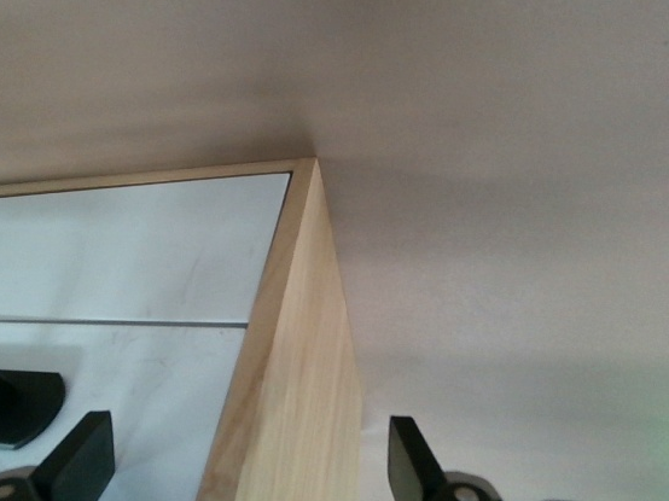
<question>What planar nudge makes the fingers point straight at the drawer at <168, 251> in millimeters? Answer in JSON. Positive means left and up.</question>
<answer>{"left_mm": 41, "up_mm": 55}</answer>
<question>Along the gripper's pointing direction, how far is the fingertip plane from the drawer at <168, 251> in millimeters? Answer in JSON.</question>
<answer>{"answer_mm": 51}</answer>
